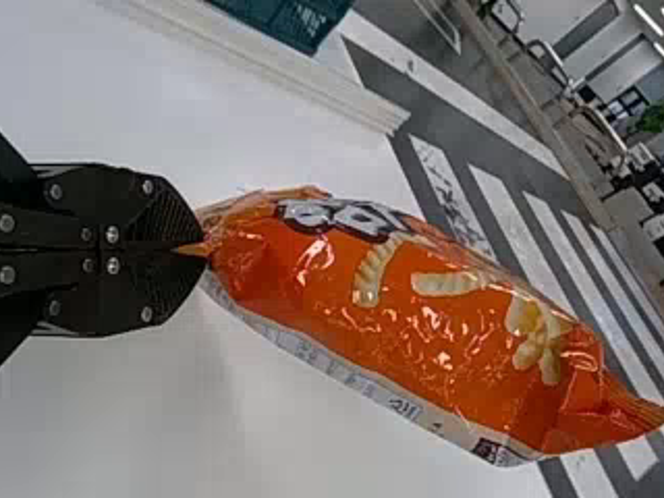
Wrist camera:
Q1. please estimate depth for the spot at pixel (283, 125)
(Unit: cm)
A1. 51.0cm

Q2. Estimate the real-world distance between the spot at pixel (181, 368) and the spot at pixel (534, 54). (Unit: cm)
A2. 1009.3cm

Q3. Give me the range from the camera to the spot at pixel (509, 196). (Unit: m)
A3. 3.634m

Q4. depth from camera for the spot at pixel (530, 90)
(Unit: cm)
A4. 706.7cm

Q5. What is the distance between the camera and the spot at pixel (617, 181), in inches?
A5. 232.1in

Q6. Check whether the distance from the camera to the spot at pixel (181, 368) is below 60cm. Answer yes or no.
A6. yes

